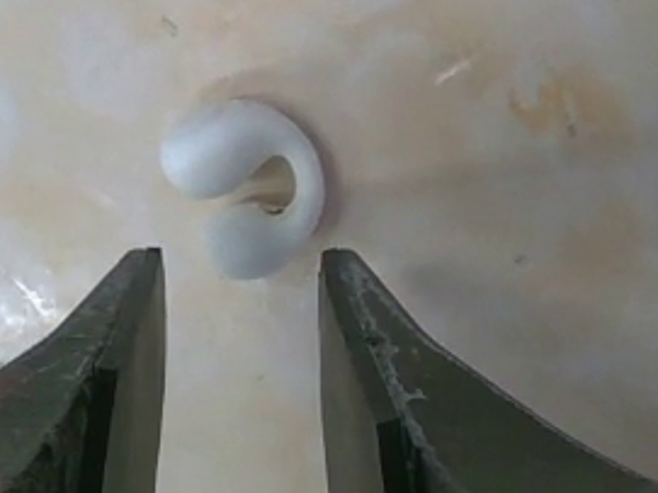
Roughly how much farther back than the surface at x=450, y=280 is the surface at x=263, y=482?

1.0 inches

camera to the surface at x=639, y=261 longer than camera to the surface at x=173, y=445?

no

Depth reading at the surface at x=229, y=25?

6.3 inches

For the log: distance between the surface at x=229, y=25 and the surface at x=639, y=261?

2.7 inches

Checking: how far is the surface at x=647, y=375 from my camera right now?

6.2 inches

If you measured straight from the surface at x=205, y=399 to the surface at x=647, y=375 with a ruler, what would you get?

2.9 inches

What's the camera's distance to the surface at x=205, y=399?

7.4 inches

